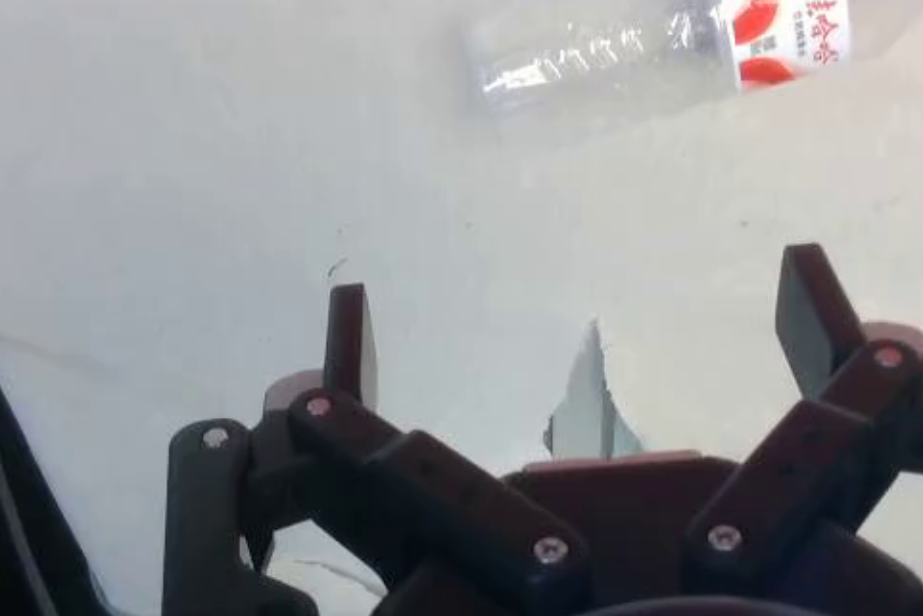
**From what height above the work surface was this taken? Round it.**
The camera is 52cm above the work surface.

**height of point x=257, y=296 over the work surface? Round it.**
Relative to the work surface, the height of point x=257, y=296 is 0cm.

